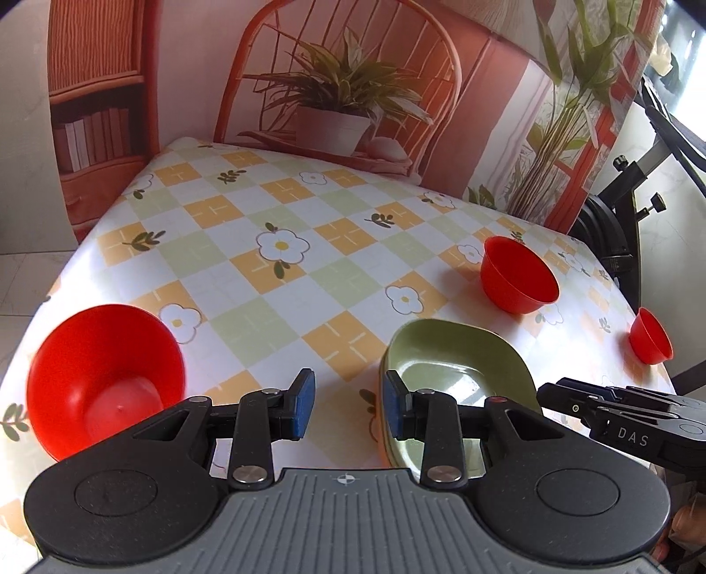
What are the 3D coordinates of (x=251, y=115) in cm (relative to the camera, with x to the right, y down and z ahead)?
(-17.5, -32.9, 51.4)

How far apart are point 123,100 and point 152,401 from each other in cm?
53.0

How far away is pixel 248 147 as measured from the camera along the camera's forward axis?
1.846 feet

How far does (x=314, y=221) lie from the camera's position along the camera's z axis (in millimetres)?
394

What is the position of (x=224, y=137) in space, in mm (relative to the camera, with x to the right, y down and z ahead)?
(-232, -302, 535)

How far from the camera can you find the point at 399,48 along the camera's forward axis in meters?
0.45

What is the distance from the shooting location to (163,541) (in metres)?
0.04

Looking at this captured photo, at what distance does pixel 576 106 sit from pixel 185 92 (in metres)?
0.83

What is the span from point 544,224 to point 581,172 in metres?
0.19

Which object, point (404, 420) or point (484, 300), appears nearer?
point (404, 420)

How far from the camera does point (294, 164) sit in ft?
1.62

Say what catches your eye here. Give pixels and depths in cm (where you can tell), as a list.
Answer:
- tabletop (282, 211): 39.1 cm
- green plate (459, 375): 26.0 cm
- small red bowl (651, 335)

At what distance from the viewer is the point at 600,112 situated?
547mm

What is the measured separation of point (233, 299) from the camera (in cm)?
28.2

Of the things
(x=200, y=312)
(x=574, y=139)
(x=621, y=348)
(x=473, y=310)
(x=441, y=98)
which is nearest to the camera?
(x=200, y=312)

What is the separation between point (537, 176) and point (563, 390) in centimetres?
68.3

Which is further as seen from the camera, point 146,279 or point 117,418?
point 146,279

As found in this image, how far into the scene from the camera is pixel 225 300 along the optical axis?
0.28 m
